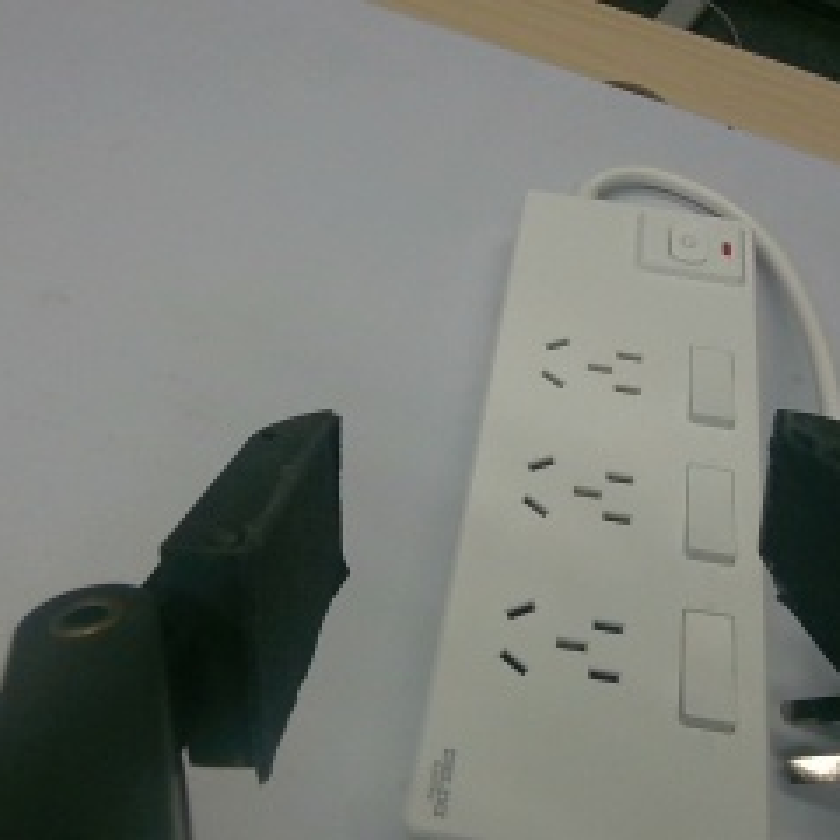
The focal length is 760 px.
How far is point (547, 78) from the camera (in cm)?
35.4
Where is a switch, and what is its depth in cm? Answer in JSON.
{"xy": [712, 659], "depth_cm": 19.4}
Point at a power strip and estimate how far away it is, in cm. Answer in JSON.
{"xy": [596, 726], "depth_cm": 18.6}
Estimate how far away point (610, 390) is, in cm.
23.6
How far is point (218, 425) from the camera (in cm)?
25.2
